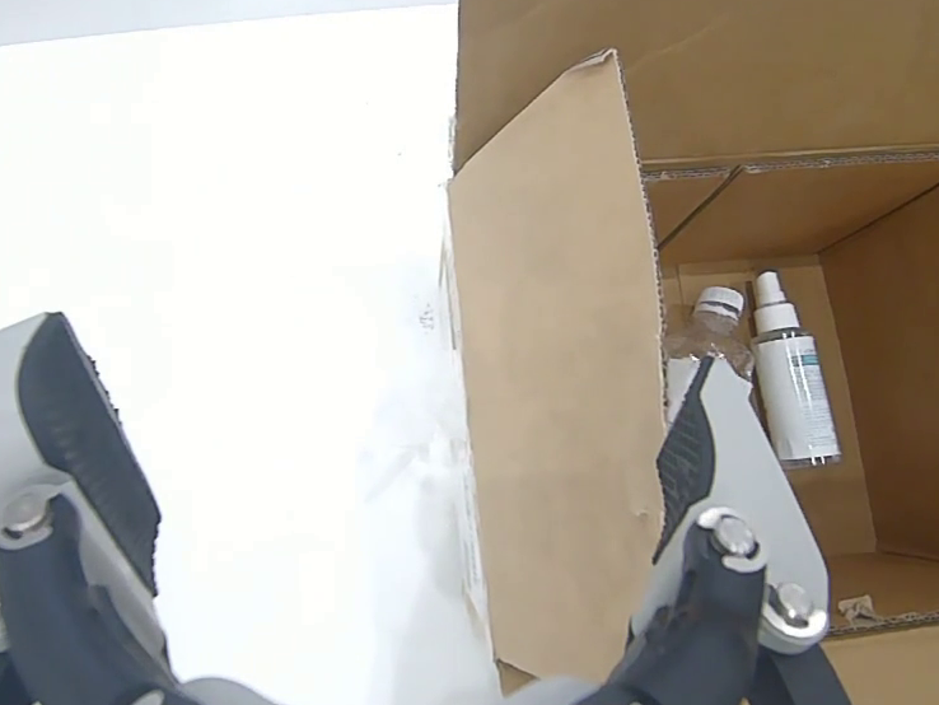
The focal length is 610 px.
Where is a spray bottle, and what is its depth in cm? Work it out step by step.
Pixel: (793, 388)
Edge pixels: (764, 273), (811, 466)
Apparent size = √((811 - 764)² + (466 - 273)²) = 199 px
True size ≈ 13.7 cm
Distance = focal length · true size / apparent size = 610 · 13.7 / 199 = 42.0 cm
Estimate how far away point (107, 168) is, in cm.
49.4
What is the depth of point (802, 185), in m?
0.339
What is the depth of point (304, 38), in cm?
51.8
